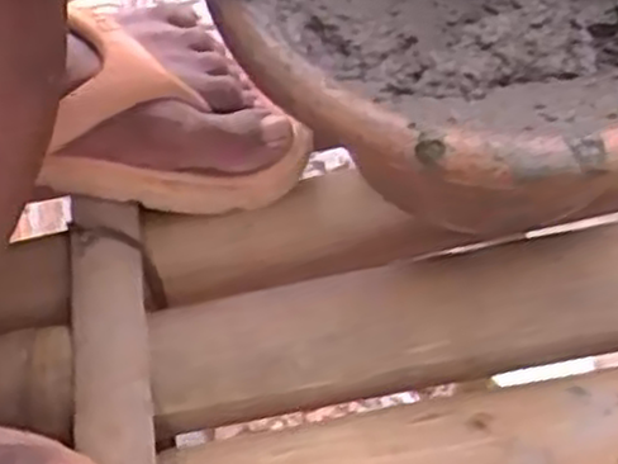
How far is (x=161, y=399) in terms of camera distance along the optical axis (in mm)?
449

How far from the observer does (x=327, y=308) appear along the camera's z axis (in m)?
0.458

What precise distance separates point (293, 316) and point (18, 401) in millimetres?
135

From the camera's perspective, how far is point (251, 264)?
50.7 cm

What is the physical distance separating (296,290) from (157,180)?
9.2 centimetres

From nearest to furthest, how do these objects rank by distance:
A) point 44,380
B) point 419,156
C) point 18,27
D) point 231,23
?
point 18,27 < point 419,156 < point 231,23 < point 44,380

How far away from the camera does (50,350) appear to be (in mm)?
455

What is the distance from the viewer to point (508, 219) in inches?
18.27

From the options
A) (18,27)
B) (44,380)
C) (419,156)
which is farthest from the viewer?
(44,380)

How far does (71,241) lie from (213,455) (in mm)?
134

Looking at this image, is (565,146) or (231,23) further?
(231,23)

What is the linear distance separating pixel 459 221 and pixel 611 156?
0.160m

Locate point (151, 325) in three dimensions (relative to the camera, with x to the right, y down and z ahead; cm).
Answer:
(-7.7, 4.5, 46.0)

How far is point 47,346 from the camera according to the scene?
1.497 ft

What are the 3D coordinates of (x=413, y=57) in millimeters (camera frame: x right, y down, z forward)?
(52, -86, 459)

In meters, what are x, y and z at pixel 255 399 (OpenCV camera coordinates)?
(-0.026, 0.079, 0.452)

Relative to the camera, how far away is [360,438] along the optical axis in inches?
16.46

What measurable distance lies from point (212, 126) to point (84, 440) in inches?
6.36

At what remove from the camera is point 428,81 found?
433 millimetres

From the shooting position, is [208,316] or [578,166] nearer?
[578,166]

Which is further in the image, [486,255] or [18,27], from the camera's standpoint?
[486,255]

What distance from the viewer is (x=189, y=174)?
0.475m

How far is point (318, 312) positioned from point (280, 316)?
19 millimetres
